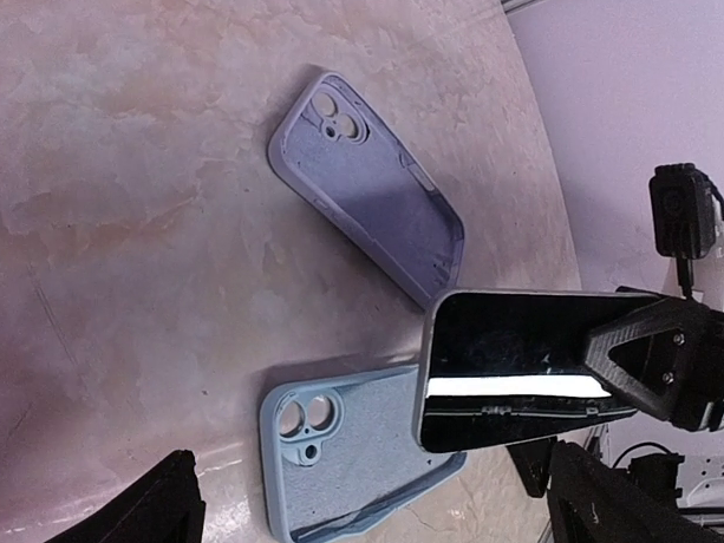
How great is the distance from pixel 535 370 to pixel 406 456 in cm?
9.5

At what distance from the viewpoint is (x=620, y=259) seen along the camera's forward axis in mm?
600

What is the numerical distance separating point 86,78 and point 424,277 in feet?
0.682

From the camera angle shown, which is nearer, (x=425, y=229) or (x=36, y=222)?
(x=36, y=222)

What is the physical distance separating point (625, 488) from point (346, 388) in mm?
146

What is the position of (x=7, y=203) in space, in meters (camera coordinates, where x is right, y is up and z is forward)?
(-0.114, 0.021, 0.099)

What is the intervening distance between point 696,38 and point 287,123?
679mm

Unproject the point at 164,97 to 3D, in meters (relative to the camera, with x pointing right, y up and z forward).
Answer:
(-0.080, 0.070, 0.146)

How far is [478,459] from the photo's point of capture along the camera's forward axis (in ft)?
0.926

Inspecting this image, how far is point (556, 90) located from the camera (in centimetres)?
61.1

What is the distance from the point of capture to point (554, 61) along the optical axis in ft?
1.970

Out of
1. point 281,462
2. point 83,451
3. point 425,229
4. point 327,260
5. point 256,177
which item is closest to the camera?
point 83,451

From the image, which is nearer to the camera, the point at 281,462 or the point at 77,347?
the point at 77,347

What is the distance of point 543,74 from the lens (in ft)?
2.029

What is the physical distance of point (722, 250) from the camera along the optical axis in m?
0.175

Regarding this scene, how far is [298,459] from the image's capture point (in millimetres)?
168

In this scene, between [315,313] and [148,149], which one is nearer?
[148,149]

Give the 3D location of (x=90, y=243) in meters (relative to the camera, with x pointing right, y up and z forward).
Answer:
(-0.092, 0.009, 0.120)

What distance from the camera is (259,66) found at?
7.26 inches

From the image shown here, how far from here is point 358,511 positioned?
18.7 cm

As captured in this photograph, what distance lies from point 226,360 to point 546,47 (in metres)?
0.720

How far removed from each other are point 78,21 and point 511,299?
0.208m

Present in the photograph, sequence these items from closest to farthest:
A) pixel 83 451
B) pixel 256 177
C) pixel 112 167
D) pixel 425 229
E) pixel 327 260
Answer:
pixel 83 451
pixel 112 167
pixel 256 177
pixel 327 260
pixel 425 229
